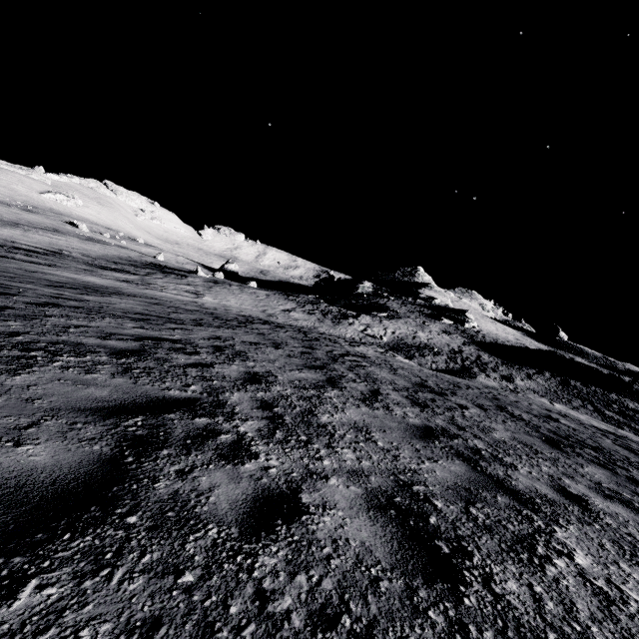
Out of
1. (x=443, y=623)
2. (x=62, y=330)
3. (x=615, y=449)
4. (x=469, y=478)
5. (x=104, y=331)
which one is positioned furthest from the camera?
(x=615, y=449)

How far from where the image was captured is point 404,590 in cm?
168

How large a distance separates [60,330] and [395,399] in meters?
6.81

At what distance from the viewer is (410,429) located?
5246 mm

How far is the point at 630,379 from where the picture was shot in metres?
28.2

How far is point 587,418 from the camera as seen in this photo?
661 inches

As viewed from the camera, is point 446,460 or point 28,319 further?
point 28,319

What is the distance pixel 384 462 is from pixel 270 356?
5540 millimetres

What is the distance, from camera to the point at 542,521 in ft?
10.0

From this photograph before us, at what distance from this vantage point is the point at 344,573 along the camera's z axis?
170cm

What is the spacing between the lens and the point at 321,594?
1526 millimetres

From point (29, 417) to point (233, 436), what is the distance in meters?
1.63

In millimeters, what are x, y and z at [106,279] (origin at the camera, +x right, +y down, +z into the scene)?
(-13375, -2537, 20047)

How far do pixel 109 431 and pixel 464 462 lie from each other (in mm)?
4201

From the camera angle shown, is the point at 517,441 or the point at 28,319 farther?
the point at 517,441

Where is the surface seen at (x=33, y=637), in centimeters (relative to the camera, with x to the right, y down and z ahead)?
(-95, 106, 106)

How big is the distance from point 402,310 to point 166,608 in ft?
172

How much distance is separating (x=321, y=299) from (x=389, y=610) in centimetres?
5270

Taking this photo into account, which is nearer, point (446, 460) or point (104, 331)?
point (446, 460)

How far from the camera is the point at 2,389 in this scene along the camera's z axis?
2.90 meters

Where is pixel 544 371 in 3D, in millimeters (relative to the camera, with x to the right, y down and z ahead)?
(20293, 4724, 28797)

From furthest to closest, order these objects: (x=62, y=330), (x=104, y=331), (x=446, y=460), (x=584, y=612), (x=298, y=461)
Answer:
(x=104, y=331), (x=62, y=330), (x=446, y=460), (x=298, y=461), (x=584, y=612)

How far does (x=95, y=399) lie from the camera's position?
3193 mm
